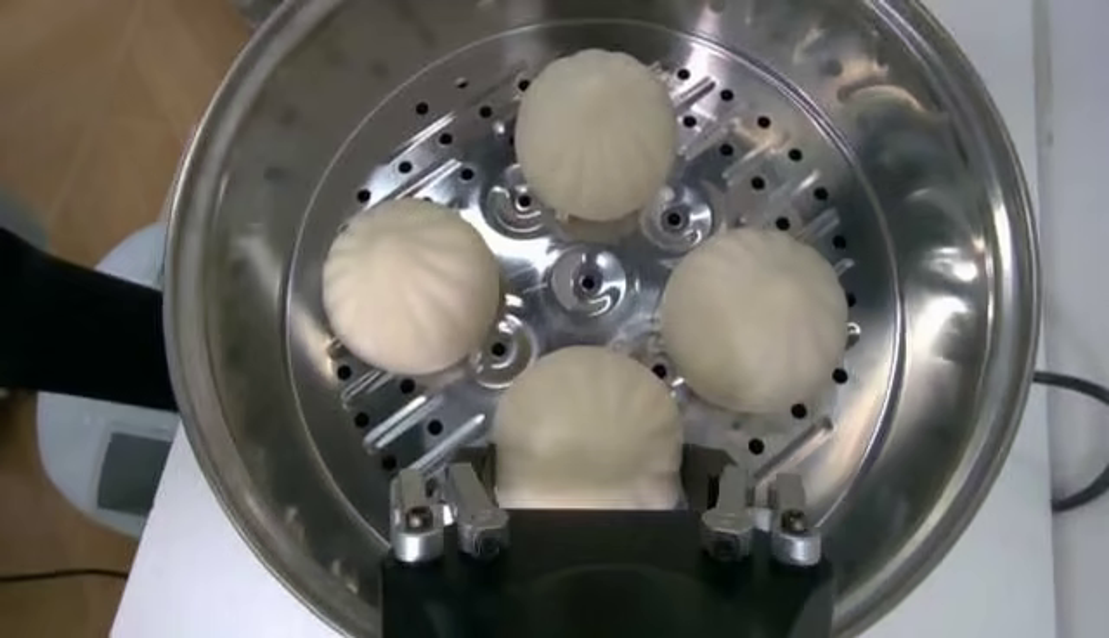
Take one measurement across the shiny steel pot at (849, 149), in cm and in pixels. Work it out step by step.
Actual span ~ 28.6 cm
Edges: (167, 317), (1037, 317)
Apparent span = 1037 - 167 = 870 px
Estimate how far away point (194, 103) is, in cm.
139.8
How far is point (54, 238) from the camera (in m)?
1.33
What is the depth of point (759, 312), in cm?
20.4
